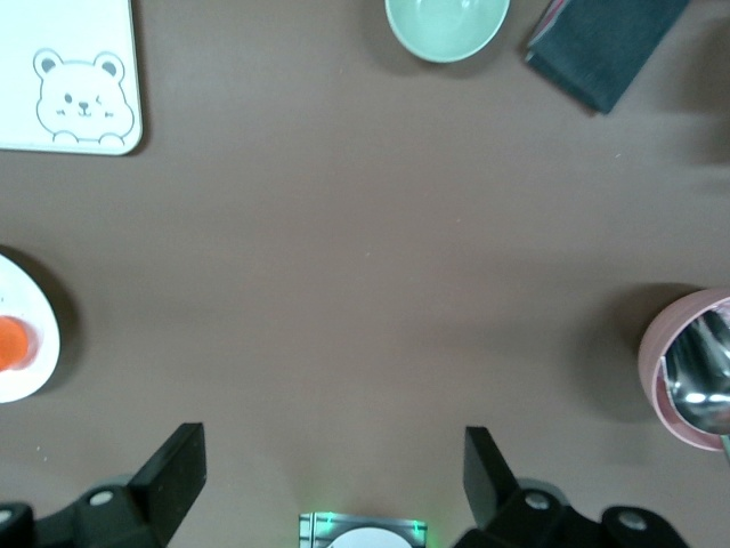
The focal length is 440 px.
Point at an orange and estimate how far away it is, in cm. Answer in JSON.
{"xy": [14, 337], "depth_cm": 56.5}
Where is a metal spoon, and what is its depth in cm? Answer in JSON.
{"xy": [698, 356], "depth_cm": 51.7}
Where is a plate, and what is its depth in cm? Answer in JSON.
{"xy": [24, 301], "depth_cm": 57.0}
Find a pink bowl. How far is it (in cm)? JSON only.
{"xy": [690, 307], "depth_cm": 48.1}
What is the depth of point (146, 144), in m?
0.525
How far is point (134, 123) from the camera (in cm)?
51.5
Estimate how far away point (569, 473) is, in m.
0.633
